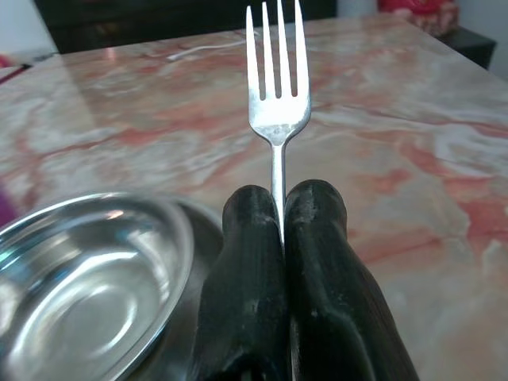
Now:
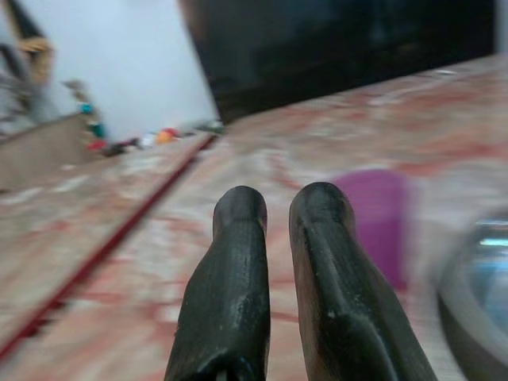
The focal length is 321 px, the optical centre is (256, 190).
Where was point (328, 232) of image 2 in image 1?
on the gripper
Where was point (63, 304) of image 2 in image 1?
out of view
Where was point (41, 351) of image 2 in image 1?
out of view
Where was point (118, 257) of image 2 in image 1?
out of view
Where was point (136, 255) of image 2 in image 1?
out of view
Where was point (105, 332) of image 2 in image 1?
out of view
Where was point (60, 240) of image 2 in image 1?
out of view
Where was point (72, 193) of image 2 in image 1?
out of view
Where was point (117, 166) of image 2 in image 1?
out of view
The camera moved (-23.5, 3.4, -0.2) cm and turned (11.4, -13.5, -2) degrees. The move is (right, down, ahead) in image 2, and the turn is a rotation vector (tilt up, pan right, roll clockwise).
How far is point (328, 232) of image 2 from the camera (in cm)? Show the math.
In image 1: it moves with the camera, so can't triangulate
Depth ~ 7.6 cm
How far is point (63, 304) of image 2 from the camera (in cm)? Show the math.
In image 1: out of view, so can't triangulate
Depth ~ 36.1 cm
